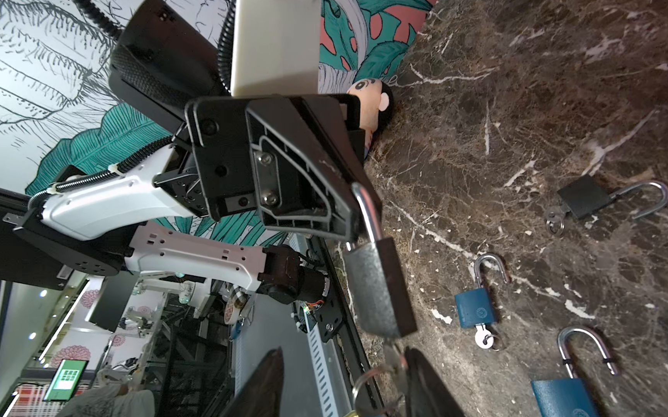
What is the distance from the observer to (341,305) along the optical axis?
47.8 cm

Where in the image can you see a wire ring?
(367, 384)

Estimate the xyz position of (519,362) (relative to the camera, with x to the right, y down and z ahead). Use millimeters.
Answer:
(179, 139, 241)

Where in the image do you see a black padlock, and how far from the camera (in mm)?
(377, 287), 82 mm

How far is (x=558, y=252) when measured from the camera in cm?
24.6

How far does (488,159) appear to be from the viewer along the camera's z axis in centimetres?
34.2

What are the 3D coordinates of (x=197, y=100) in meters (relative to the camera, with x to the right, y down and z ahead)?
(-0.063, -0.047, 0.124)

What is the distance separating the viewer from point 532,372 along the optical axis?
0.758ft

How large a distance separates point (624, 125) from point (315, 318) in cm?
51.5

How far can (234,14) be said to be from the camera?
136mm

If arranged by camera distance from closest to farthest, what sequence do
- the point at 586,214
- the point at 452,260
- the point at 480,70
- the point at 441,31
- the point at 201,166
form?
the point at 201,166 < the point at 586,214 < the point at 452,260 < the point at 480,70 < the point at 441,31

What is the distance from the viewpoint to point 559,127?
0.28 meters

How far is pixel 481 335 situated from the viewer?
26.9 cm

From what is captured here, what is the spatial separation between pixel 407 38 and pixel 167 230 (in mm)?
660

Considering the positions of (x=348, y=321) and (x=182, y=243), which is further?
(x=348, y=321)

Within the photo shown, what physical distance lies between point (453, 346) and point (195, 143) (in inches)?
12.64

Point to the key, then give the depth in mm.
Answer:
[392, 361], 95 mm

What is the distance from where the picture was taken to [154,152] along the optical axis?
282 millimetres

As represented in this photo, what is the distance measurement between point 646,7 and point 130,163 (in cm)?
55.3

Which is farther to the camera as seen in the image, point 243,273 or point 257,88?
point 243,273
